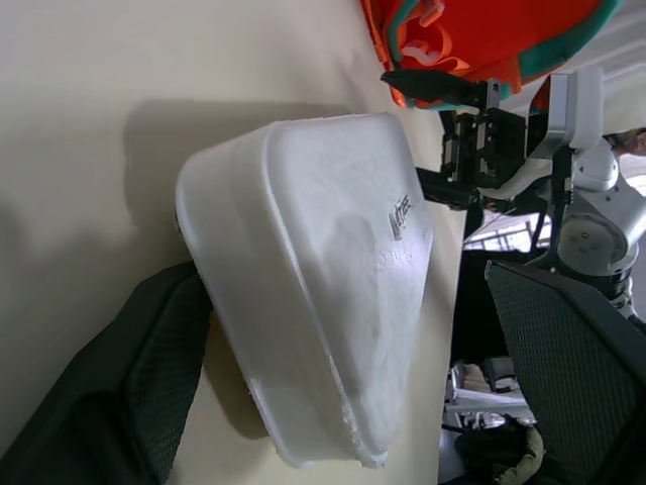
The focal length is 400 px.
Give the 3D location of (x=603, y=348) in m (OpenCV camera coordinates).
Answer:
(0.044, 0.016, 0.061)

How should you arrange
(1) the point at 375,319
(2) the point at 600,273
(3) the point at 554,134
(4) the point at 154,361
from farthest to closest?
(2) the point at 600,273 → (3) the point at 554,134 → (1) the point at 375,319 → (4) the point at 154,361

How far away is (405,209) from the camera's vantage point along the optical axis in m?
0.160

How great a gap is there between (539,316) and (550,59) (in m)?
0.440

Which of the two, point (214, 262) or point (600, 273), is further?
point (600, 273)

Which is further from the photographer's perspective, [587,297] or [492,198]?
[492,198]

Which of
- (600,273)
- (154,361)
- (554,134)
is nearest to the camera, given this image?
(154,361)

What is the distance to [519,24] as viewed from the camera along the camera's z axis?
15.69 inches

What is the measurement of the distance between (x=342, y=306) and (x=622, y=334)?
4.9 cm

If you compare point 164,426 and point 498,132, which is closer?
point 164,426

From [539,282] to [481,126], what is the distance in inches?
7.86

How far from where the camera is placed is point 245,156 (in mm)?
77

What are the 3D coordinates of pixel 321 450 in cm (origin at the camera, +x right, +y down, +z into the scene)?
(0.0, 4.8, 9.2)

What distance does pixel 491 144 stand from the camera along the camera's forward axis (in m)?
0.247

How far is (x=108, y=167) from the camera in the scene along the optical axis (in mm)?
90

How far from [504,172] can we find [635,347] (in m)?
0.219

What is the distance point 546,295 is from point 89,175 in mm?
98

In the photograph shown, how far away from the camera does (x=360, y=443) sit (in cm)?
8.8

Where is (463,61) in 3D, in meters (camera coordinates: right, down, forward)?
(0.150, -0.195, 0.419)

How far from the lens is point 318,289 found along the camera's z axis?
7.8 cm

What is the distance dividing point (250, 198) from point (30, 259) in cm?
4.2

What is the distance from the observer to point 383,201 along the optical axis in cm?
13.7

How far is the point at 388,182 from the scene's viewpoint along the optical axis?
0.490ft
